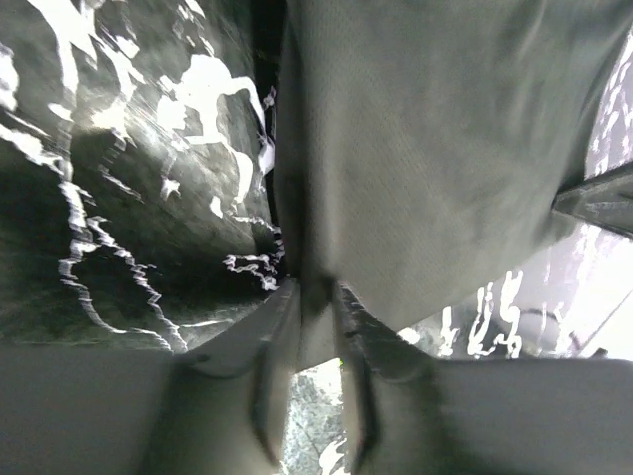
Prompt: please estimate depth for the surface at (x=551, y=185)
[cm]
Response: 26.0 cm

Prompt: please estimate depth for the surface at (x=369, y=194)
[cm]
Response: 16.2 cm

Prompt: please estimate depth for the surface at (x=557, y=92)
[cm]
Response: 23.1 cm

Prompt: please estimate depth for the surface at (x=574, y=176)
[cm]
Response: 27.7 cm

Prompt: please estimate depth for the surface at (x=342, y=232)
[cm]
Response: 15.7 cm

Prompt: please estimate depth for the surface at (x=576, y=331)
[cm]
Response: 42.9 cm

